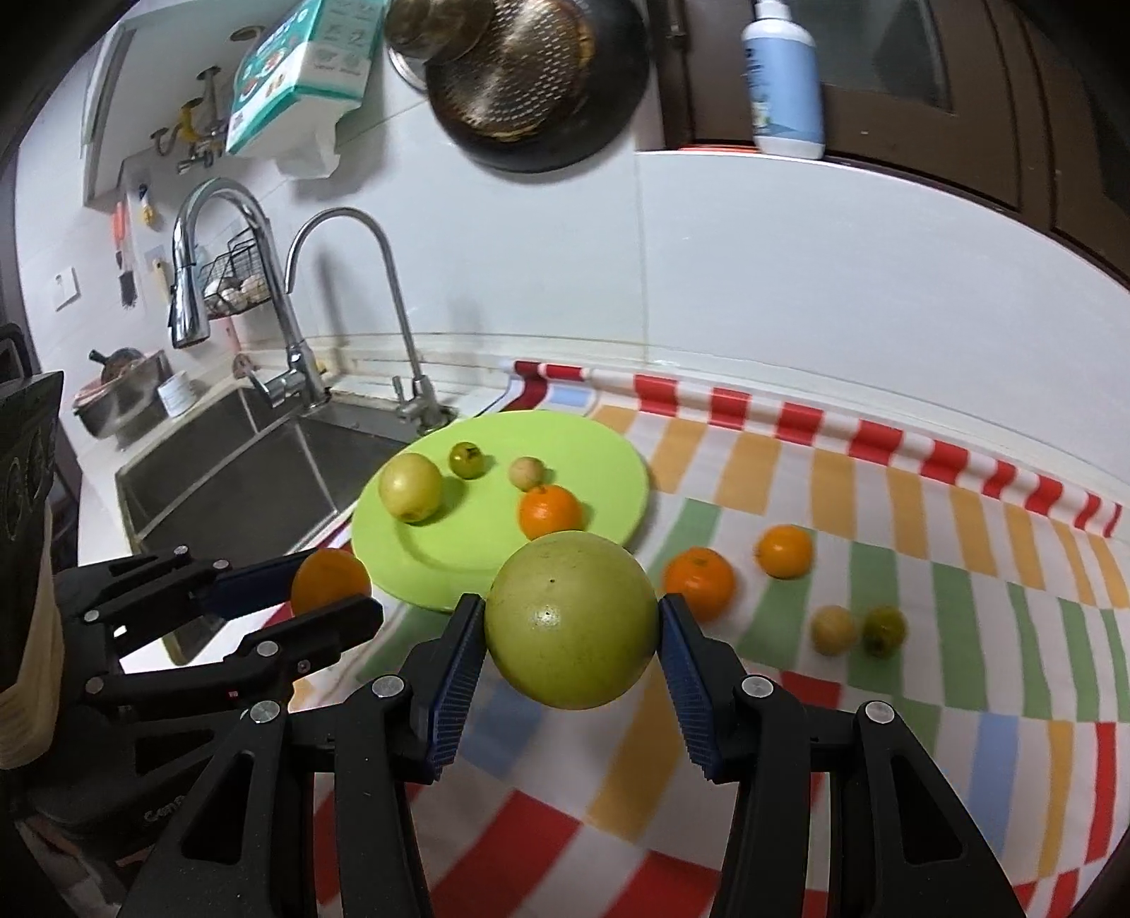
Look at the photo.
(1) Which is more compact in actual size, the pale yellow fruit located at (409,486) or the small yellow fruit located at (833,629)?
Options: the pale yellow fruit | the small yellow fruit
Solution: the small yellow fruit
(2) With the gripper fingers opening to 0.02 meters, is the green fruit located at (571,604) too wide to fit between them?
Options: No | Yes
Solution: Yes
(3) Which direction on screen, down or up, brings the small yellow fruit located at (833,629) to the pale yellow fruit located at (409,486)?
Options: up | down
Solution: up
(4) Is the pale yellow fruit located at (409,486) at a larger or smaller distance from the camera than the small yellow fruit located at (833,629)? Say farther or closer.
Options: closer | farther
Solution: farther
